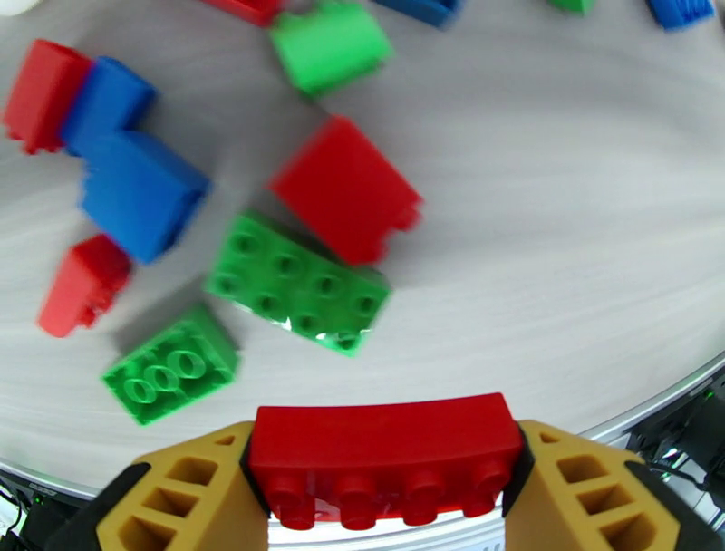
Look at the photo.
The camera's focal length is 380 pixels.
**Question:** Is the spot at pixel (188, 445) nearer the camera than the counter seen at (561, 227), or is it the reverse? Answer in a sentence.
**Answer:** Depth-wise, of the spot at pixel (188, 445) and the counter seen at (561, 227), the nearer is the spot at pixel (188, 445).

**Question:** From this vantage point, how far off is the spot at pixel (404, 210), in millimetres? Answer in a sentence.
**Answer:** From the lens, the spot at pixel (404, 210) is about 120mm away.

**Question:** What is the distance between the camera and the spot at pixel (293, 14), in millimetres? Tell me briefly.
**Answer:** The camera depth at the spot at pixel (293, 14) is 122mm.

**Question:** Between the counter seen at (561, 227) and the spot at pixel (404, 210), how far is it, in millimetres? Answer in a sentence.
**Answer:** The 3D distance between the spot at pixel (404, 210) and the counter seen at (561, 227) comes to 92mm.

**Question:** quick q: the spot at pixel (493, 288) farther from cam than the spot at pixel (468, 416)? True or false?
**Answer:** true

